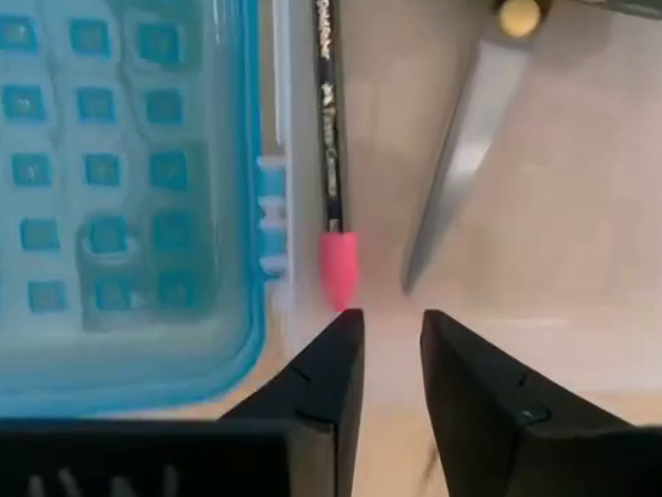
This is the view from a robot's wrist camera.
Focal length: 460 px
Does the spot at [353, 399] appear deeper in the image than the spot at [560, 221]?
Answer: No.
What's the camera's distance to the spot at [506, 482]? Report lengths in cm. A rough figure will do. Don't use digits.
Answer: Six centimetres.
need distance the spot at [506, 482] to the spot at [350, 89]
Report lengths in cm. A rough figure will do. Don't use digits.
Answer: Eleven centimetres.
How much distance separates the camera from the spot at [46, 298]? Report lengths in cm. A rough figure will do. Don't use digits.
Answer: Thirteen centimetres.
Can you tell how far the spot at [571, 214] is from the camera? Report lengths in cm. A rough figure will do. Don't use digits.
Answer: Fourteen centimetres.
